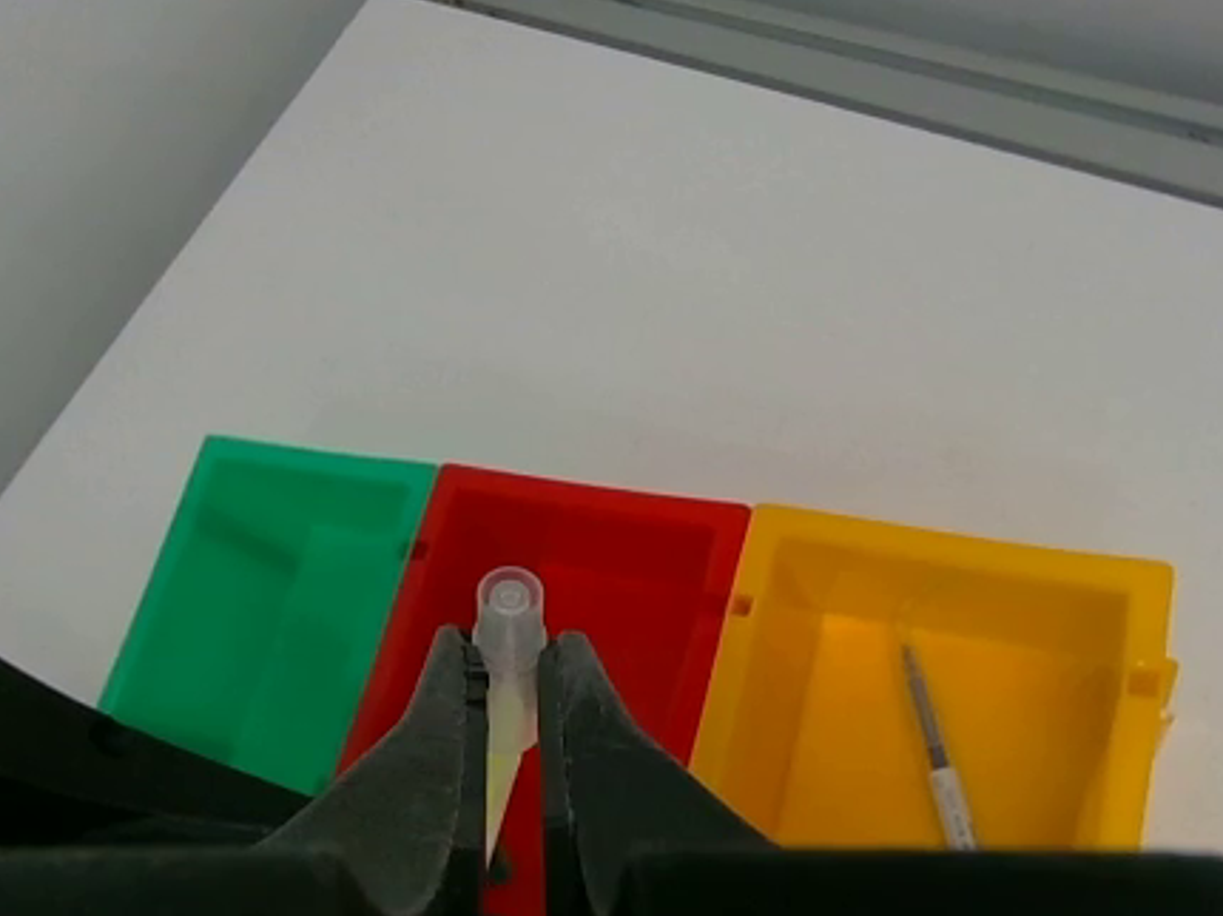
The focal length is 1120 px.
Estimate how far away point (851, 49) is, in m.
0.541
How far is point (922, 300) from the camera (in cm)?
44.7
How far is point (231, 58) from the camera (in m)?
0.750
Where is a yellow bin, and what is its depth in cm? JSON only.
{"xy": [1039, 647], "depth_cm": 36.8}
